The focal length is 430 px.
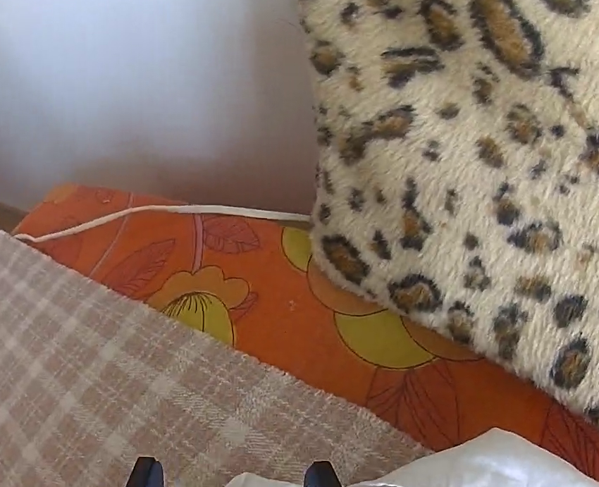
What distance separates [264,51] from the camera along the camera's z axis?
29.3cm

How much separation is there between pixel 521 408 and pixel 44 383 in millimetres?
212

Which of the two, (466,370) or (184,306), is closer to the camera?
(466,370)

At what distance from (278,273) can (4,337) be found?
0.538 ft

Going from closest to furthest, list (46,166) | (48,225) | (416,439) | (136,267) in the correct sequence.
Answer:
1. (416,439)
2. (136,267)
3. (48,225)
4. (46,166)

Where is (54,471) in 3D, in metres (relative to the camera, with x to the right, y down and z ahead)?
(-0.102, 0.091, 0.139)

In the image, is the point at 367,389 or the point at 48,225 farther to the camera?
the point at 48,225

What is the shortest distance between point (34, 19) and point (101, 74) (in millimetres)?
108

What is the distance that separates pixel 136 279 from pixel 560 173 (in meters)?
0.204

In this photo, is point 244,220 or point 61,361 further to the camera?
point 244,220

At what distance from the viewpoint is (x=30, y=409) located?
16.5 centimetres

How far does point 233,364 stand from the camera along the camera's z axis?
16.7cm

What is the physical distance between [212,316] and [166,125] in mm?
283

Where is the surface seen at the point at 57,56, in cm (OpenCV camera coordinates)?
(-24.6, -22.4, 39.3)

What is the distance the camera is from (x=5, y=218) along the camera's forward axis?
1008mm

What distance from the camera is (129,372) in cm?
17.1

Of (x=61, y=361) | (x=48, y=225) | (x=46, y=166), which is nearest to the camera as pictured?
(x=61, y=361)

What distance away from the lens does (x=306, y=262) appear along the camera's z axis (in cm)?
20.4

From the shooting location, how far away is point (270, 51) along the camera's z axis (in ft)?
0.954

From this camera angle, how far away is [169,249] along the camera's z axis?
0.753 ft

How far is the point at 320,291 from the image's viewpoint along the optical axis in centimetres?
19.0

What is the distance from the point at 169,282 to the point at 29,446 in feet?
0.350

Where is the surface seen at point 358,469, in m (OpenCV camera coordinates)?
(0.022, 0.073, 0.128)
